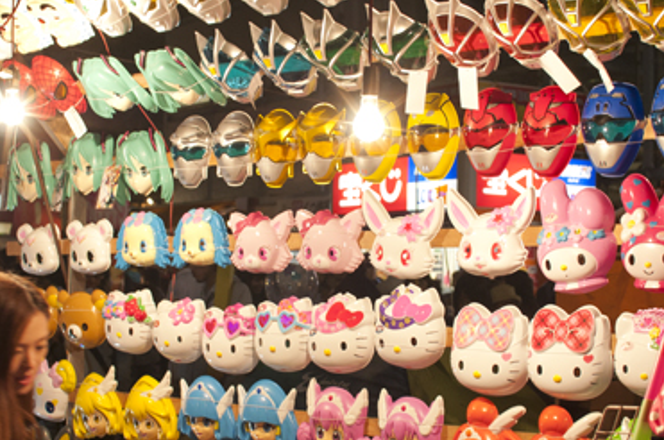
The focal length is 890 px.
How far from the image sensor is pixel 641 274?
221cm

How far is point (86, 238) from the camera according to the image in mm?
3264

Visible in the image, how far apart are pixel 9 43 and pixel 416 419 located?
220 centimetres

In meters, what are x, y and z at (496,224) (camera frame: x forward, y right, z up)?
(2.45, 0.45, -0.01)

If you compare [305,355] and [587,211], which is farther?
[305,355]

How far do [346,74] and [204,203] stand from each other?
73cm

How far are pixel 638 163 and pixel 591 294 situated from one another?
1.30ft

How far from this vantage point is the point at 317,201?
2.86 m

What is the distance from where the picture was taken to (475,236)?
2464 millimetres

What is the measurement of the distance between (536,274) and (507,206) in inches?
8.1

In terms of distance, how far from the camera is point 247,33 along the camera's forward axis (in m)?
3.53

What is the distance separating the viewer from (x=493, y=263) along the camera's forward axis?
2425mm

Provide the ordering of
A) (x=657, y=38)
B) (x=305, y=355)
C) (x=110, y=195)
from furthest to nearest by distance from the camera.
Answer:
(x=110, y=195)
(x=305, y=355)
(x=657, y=38)

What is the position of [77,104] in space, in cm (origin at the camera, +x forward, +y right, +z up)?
(338, -97, 44)

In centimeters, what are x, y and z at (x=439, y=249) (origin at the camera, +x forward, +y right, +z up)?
(261, 31, -9)

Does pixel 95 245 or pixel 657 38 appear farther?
pixel 95 245

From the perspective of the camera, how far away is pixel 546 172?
8.04 feet

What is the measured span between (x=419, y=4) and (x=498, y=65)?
230 centimetres

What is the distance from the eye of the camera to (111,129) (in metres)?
3.33

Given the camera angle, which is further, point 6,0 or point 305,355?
point 6,0

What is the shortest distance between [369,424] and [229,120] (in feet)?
3.58

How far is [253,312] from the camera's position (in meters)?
2.87

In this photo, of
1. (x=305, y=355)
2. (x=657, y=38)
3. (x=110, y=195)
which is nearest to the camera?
(x=657, y=38)
